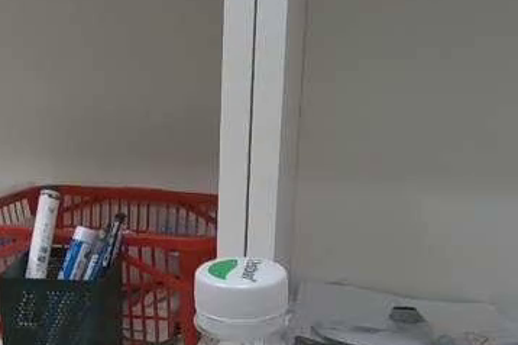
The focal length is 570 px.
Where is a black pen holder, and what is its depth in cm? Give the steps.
Position in the image: (58, 335)
Edge pixels: (2, 339), (120, 339)
Apparent size = 120 - 2 = 118 px
Actual size ≈ 8.2 cm
Distance from the camera = focal length × actual size / apparent size = 570 × 8.2 / 118 = 39.6 cm
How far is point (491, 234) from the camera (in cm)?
57.1
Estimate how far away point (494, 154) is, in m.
0.55
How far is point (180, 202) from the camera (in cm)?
61.4
